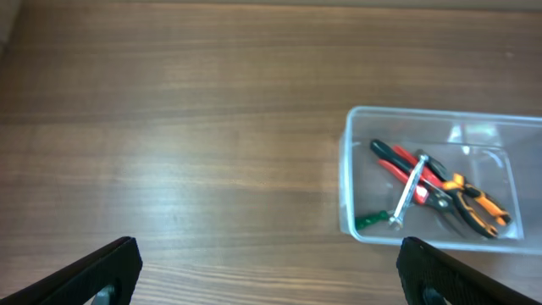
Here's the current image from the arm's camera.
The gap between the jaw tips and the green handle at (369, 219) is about 14.4 in.
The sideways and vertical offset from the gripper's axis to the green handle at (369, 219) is 5.9 in to the right and 8.1 in down.
